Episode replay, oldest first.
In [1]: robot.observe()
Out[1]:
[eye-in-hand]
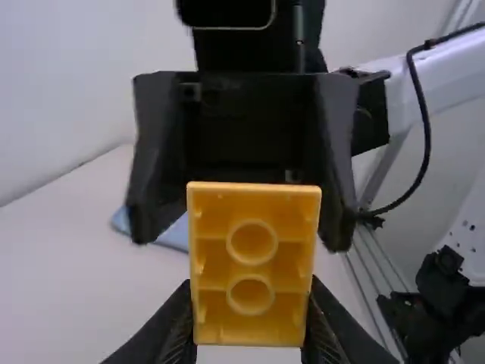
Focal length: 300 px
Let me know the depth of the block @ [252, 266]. 77 mm
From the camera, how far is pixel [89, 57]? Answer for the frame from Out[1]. 629 mm
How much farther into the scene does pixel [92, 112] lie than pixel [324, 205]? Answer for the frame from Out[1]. 622 mm
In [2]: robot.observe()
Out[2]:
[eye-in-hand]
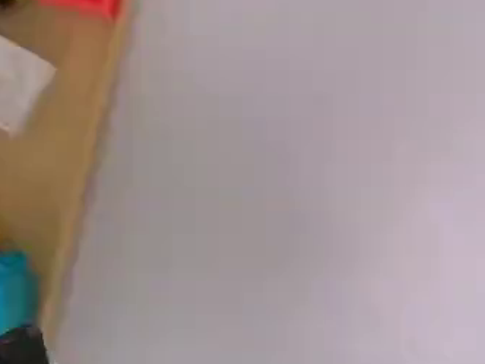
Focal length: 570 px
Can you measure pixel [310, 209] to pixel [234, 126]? 50 mm
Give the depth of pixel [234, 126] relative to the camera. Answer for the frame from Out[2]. 254 mm
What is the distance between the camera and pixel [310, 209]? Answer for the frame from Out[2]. 254 mm
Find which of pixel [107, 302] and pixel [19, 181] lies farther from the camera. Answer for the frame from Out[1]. pixel [19, 181]
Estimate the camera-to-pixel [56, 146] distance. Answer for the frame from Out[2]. 252 mm
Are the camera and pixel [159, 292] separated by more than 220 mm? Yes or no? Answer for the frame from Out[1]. yes
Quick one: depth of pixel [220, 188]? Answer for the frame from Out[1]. 71 mm
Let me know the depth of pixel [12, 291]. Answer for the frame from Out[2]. 232 mm
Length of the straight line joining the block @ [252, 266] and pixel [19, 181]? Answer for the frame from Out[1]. 634 mm
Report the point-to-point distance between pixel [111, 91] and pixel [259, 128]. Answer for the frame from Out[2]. 66 mm
